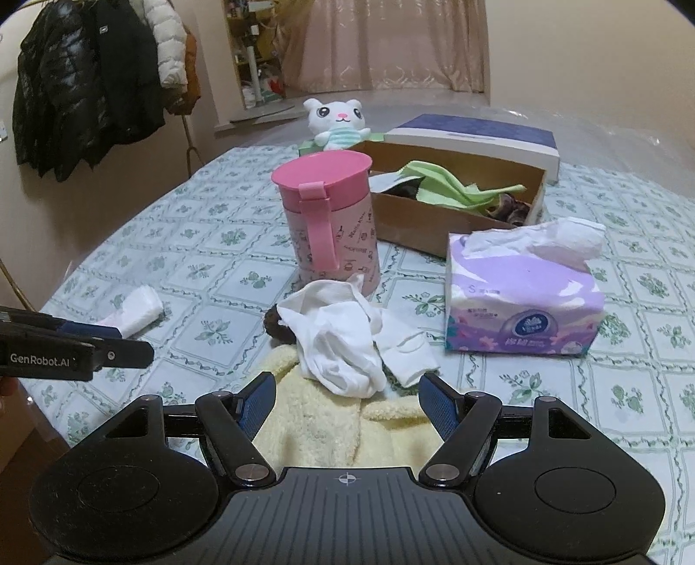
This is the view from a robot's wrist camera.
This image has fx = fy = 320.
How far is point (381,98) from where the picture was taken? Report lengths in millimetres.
1529
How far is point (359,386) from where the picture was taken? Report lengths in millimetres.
197
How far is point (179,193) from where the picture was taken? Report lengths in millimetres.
662
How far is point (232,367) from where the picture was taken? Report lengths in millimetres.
285
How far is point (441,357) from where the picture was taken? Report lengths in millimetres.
263
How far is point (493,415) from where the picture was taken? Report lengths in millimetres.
79
